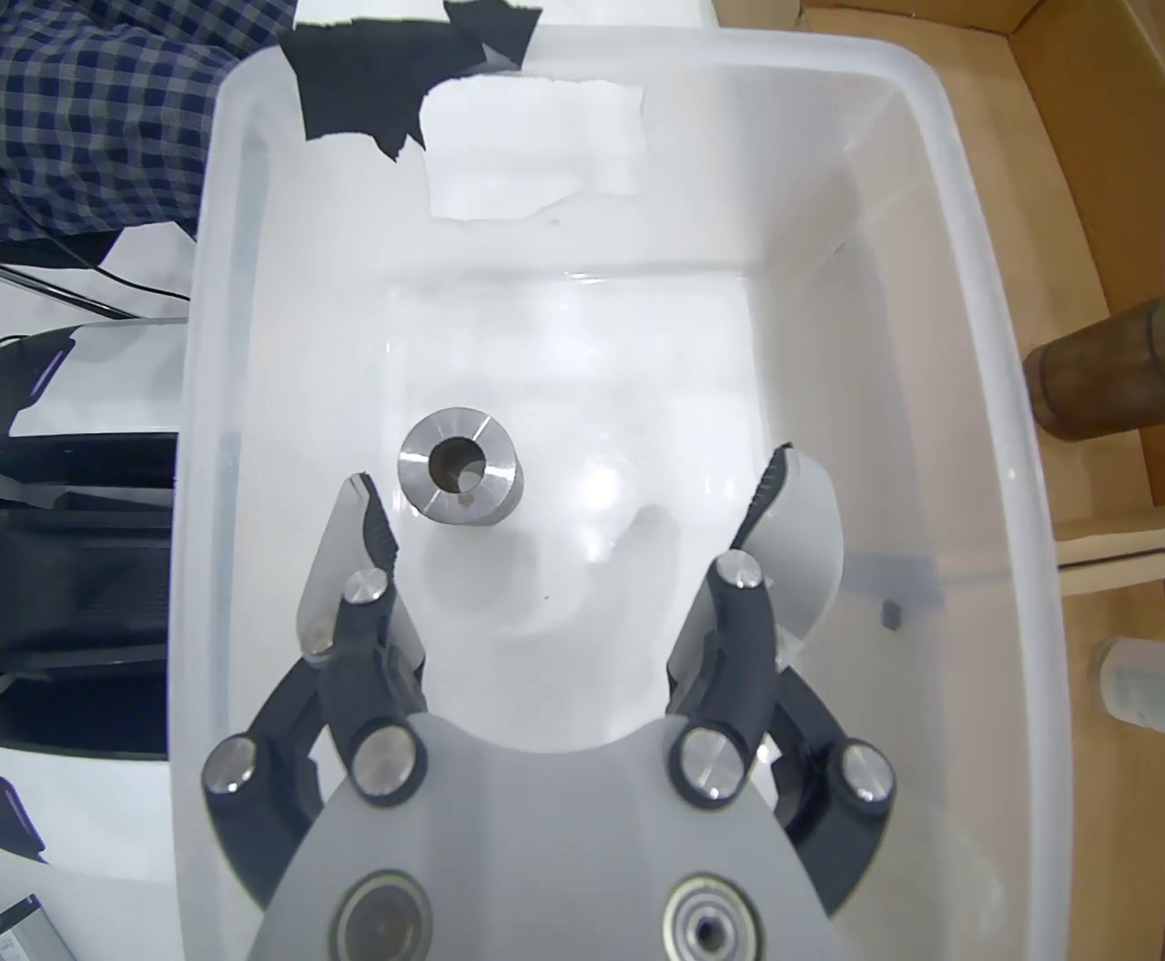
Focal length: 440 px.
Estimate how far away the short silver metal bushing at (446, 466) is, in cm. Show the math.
Real size ~ 3.9 cm
Edges: (398, 466), (520, 466)
Size in pixels = 520 - 398 = 122 px
Distance = focal length * real size / size in pixels = 440 * 3.9 / 122 = 14.1 cm
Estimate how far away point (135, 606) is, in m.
0.449
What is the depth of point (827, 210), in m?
0.148
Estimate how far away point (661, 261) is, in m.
0.196
